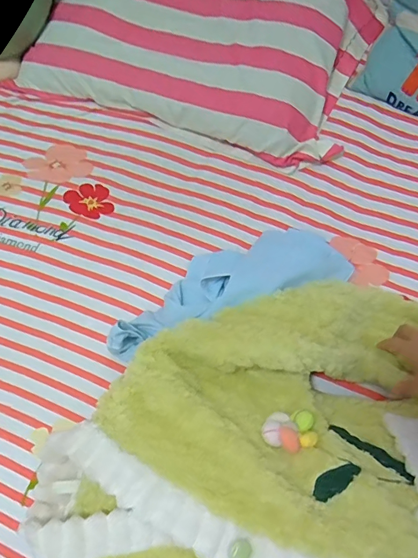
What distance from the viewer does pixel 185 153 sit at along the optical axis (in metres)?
0.870

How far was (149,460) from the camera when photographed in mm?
537

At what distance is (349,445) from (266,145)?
1.794 ft

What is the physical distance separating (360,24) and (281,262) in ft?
1.877

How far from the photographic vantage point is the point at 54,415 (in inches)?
27.37

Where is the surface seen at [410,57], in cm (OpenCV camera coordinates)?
(40.1, -44.1, 82.5)

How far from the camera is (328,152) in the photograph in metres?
0.820

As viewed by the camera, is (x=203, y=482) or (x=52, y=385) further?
(x=52, y=385)

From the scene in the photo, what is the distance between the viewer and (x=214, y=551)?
0.482 metres

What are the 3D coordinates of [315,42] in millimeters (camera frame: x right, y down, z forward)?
(213, -470, 827)

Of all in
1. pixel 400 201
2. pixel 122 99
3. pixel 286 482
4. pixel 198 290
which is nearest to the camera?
pixel 286 482

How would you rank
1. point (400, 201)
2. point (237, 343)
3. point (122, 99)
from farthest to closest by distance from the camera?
point (122, 99)
point (400, 201)
point (237, 343)

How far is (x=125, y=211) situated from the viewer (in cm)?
83.7

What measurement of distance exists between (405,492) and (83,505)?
402 mm

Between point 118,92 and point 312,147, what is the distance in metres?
0.423

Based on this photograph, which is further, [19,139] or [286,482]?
[19,139]

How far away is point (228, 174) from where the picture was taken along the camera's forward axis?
84.6 centimetres

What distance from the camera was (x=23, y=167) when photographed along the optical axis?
875 mm

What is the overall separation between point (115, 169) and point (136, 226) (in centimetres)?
14.8

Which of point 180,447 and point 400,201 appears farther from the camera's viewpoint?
point 400,201

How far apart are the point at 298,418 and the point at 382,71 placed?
28.10 inches

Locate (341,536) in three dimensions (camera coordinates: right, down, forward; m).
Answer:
(0.147, 0.284, 0.480)

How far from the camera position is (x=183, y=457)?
535 mm
